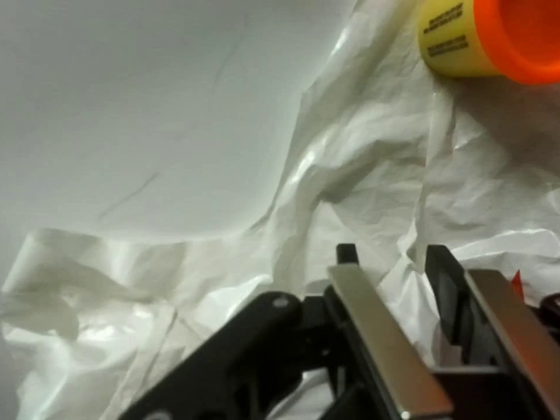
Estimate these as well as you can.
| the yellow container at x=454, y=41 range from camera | 143 millimetres |
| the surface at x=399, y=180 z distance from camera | 177 millimetres |
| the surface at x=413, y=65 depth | 172 millimetres |
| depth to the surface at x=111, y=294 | 169 millimetres |
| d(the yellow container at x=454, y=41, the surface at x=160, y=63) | 104 millimetres |
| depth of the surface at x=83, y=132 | 159 millimetres |
